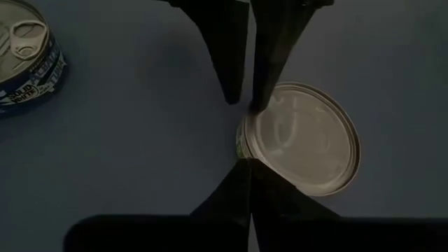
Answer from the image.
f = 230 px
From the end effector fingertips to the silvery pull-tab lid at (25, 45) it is 16.2 centimetres.
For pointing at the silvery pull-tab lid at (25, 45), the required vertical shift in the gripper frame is up.
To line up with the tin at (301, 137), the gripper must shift right.
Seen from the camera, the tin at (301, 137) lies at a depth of 16.2 centimetres.
